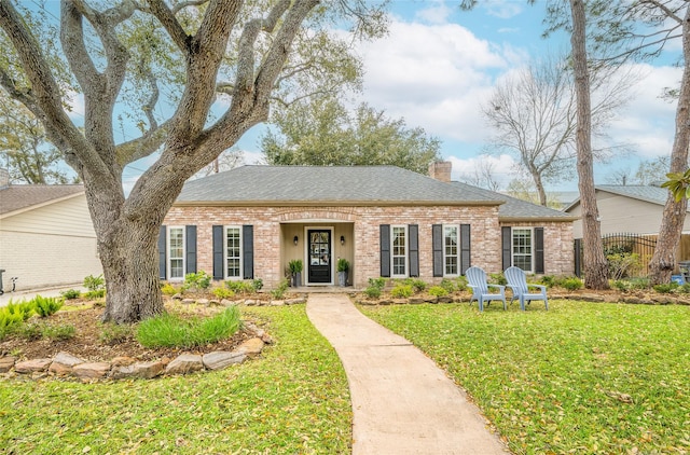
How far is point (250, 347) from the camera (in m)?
4.652
